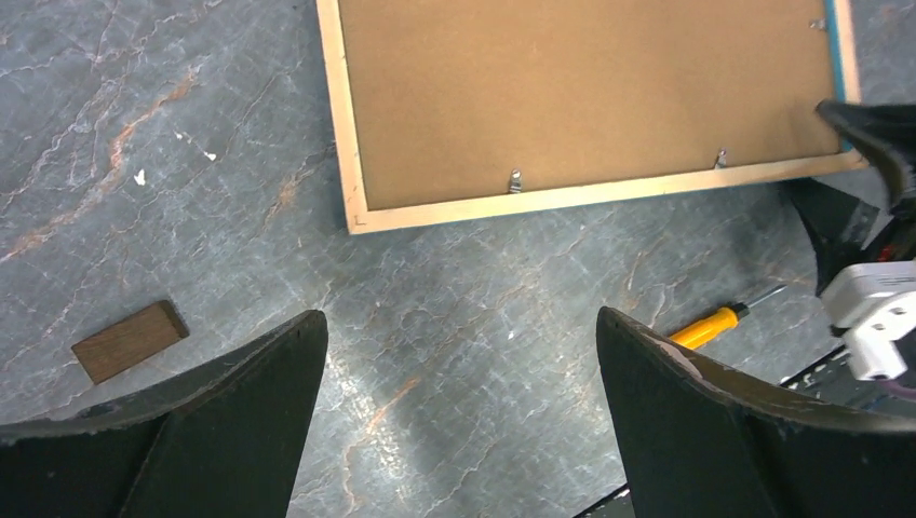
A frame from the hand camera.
Input: How far in front of the end effector tip, along its axis, is the screwdriver at (708, 328)? [cm] A rough figure will do.
Output: 12
Input: Checking alignment with the screwdriver at (708, 328): does the arm go left or right?
Output: right
